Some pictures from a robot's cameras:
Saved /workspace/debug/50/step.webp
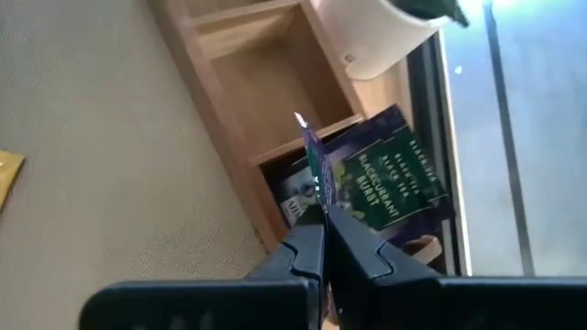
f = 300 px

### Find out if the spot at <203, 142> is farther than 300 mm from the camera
no

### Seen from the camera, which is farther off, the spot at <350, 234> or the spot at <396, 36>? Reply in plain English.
The spot at <396, 36> is farther.

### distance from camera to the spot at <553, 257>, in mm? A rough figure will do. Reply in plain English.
I'd estimate 1418 mm.

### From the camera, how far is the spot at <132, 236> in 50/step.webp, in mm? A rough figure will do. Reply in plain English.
The depth is 161 mm.

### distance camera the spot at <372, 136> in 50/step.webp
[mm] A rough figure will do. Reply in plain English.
149 mm.

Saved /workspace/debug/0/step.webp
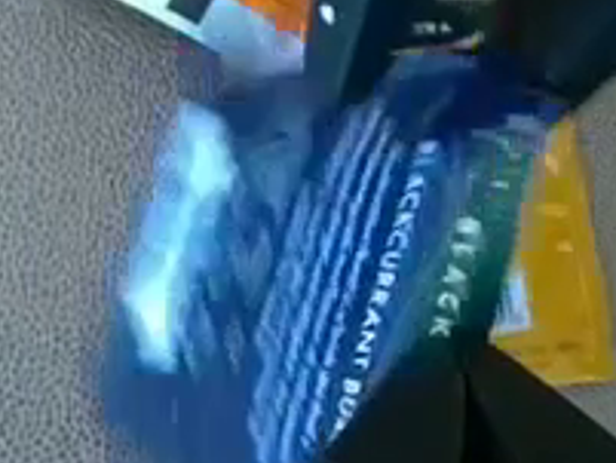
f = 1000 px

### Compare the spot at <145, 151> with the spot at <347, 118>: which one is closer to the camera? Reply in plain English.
That would be the spot at <347, 118>.

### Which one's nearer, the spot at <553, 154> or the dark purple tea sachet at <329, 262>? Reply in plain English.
Going with the dark purple tea sachet at <329, 262>.

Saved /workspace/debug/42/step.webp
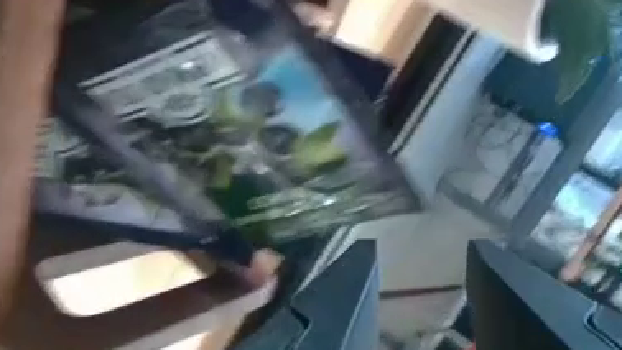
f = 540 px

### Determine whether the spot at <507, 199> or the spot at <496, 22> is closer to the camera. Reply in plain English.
The spot at <496, 22> is the nearer one.

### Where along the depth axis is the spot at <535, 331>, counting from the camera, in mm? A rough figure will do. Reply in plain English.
I'd estimate 68 mm.

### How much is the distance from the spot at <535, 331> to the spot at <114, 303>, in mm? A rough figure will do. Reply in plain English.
About 180 mm.

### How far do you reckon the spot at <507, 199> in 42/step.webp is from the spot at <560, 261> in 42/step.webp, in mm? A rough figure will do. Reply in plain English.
Somewhere around 401 mm.

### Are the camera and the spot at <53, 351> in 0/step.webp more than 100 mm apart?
yes

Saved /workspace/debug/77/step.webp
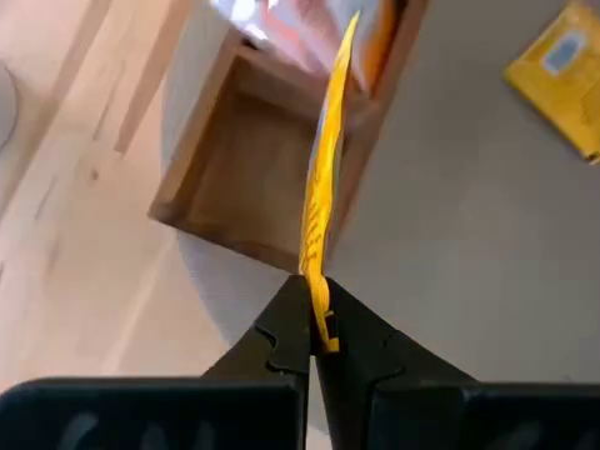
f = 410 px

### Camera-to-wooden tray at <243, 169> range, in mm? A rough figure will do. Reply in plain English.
Somewhere near 224 mm.

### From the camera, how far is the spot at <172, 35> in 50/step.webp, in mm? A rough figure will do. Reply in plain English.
172 mm or so.

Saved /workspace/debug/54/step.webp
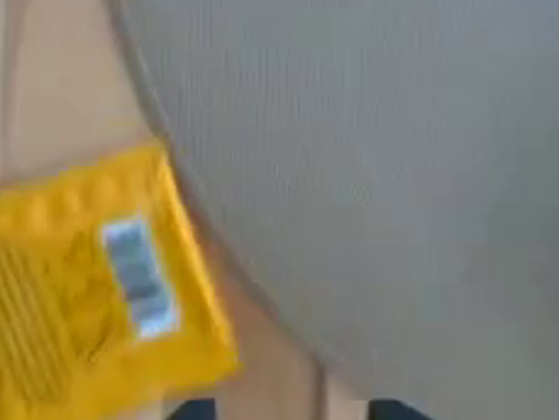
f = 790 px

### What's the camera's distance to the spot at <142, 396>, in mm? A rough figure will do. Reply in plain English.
The camera is 201 mm from the spot at <142, 396>.

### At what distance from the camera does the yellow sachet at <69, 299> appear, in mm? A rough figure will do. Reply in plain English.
I'd say 200 mm.

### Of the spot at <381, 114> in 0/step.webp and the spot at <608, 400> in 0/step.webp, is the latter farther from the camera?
yes

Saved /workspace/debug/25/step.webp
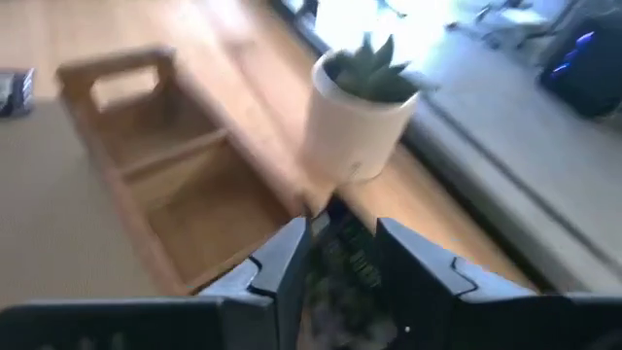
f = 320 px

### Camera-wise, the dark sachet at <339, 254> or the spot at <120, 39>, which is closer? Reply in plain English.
The dark sachet at <339, 254>, by the look of it.

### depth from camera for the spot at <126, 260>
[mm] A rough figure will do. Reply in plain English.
182 mm from the camera.

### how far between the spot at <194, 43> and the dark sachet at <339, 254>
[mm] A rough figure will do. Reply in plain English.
Somewhere around 291 mm.

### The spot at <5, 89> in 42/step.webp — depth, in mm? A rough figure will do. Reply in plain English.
About 93 mm.

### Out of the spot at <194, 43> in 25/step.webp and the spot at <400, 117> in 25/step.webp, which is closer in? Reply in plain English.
the spot at <400, 117> in 25/step.webp

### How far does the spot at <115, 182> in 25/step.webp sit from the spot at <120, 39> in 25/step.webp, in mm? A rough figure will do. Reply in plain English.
Somewhere around 254 mm.

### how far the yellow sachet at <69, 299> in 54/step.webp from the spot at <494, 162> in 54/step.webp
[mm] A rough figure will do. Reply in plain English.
118 mm

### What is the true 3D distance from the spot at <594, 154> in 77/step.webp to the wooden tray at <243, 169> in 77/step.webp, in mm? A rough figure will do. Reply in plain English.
It's about 207 mm.

